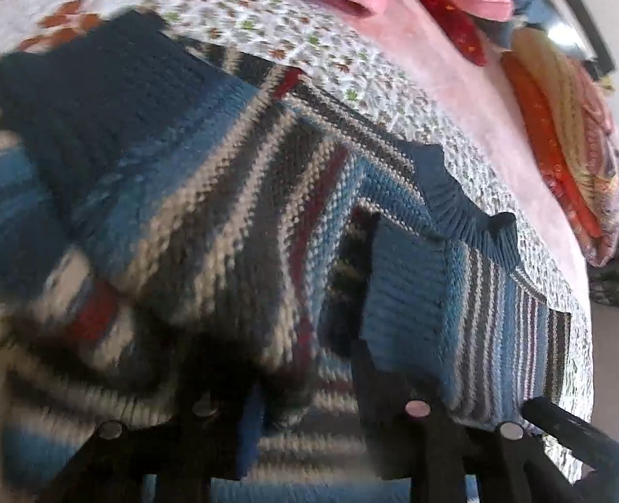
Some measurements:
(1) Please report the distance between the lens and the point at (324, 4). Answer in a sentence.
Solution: The camera is separated from the point at (324, 4) by 265 mm.
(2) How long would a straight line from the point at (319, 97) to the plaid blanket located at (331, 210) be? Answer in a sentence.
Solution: I can't tell, because I don't see any plaid blanket.
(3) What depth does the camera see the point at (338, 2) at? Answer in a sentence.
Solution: The depth of the point at (338, 2) is 270 mm.
